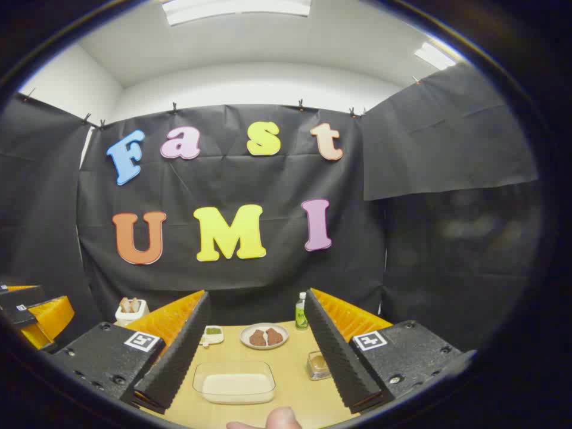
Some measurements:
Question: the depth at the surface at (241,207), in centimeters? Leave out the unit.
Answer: 104.8

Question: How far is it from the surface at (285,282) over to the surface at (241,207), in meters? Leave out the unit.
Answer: 0.543

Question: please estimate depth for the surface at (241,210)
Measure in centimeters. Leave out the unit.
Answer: 104.4

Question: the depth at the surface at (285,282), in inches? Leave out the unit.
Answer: 40.7

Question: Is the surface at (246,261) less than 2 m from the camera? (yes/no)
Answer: Yes

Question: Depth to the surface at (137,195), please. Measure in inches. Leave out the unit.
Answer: 33.3

